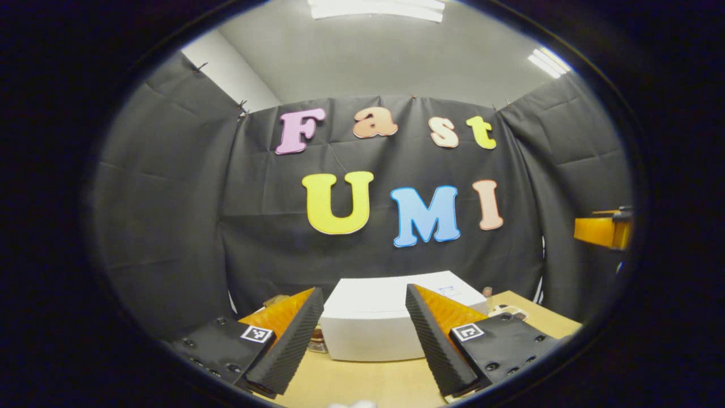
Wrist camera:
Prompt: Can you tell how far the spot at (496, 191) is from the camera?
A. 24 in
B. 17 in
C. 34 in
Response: C

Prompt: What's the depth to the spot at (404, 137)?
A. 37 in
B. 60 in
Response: A

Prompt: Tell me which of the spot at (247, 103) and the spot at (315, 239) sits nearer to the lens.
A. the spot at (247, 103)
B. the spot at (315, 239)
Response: B

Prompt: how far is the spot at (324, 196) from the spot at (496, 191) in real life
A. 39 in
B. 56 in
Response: A

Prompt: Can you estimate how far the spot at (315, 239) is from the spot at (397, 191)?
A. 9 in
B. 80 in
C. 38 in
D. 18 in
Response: D

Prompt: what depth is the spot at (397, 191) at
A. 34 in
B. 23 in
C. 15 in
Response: A

